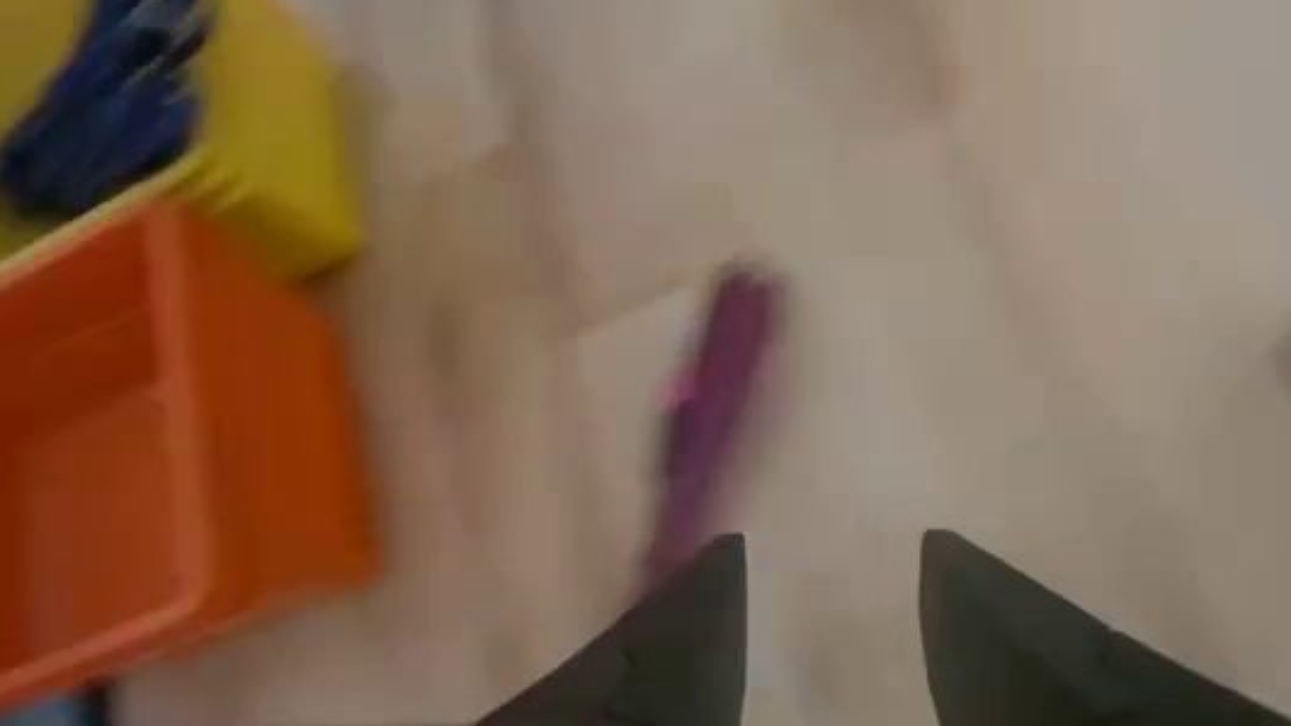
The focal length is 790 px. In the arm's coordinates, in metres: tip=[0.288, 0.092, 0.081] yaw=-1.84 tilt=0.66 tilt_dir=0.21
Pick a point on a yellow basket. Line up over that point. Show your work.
Yellow basket: pixel (263, 178)
Going straight down, the gripper lands at: (934, 582)
Error right in the picture ~ -0.178 m
Error up in the picture ~ 0.115 m
Picture right, in the arm's axes = (cos(yaw), sin(yaw)) = (cos(-1.84), sin(-1.84)) = (-0.266, -0.964)
Picture up, in the arm's axes = (-sin(yaw), cos(yaw)) = (0.964, -0.266)
Move = error right * picture right + error up * picture up = -0.178 * (-0.266, -0.964) + 0.115 * (0.964, -0.266) = (0.158, 0.141) m
Target = tip + move = (0.288, 0.092) + (0.158, 0.141) = (0.446, 0.233) m
Distance to move = sqrt(0.158**2 + 0.141**2) = 0.212 m
Lined up already (within 0.02 m)? 0.212 >= 0.02, so no
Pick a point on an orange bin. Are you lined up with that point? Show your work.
Orange bin: pixel (207, 486)
Going straight down, the gripper lands at: (934, 582)
Error right in the picture ~ -0.155 m
Error up in the picture ~ 0.021 m
Picture right, in the arm's axes = (cos(yaw), sin(yaw)) = (cos(-1.84), sin(-1.84)) = (-0.266, -0.964)
Picture up, in the arm's axes = (-sin(yaw), cos(yaw)) = (0.964, -0.266)
Move = error right * picture right + error up * picture up = -0.155 * (-0.266, -0.964) + 0.021 * (0.964, -0.266) = (0.061, 0.144) m
Target = tip + move = (0.288, 0.092) + (0.061, 0.144) = (0.349, 0.236) m
Distance to move = sqrt(0.061**2 + 0.144**2) = 0.156 m
Lined up (within 0.02 m)? 0.156 >= 0.02, so no
